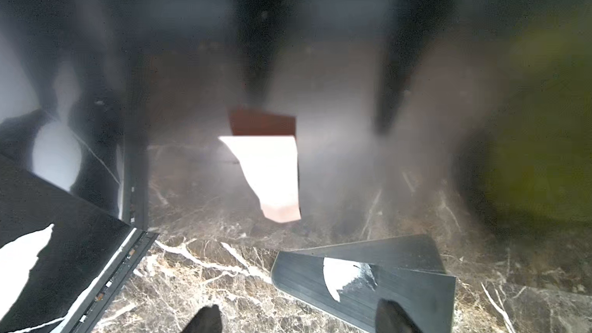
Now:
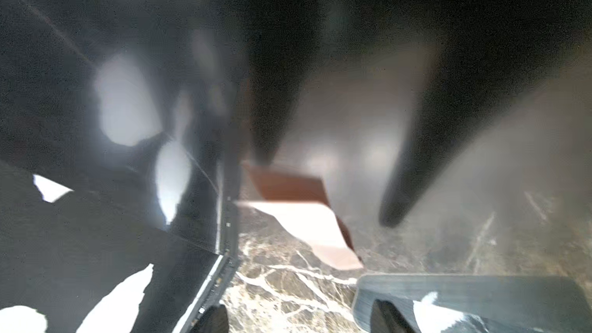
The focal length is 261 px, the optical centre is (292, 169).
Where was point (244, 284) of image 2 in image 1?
[164, 253]
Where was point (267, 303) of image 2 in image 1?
[187, 271]
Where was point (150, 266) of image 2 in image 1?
[50, 226]
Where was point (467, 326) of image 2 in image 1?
[363, 281]
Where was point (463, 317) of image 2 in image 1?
[360, 274]
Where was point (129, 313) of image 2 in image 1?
[18, 281]
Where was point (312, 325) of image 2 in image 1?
[232, 289]
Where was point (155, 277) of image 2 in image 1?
[55, 239]
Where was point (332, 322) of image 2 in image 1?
[251, 285]
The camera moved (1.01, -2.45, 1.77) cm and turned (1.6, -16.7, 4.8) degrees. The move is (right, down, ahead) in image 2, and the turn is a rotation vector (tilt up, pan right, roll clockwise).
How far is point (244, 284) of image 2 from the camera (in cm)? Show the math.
In image 1: (164, 253)
Lens distortion: small, but non-square pixels can throw off triangulation
Depth by eye ≈ 36.8 cm
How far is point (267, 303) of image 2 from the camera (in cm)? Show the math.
In image 1: (187, 271)
Lens distortion: small, but non-square pixels can throw off triangulation
Depth by eye ≈ 35.3 cm
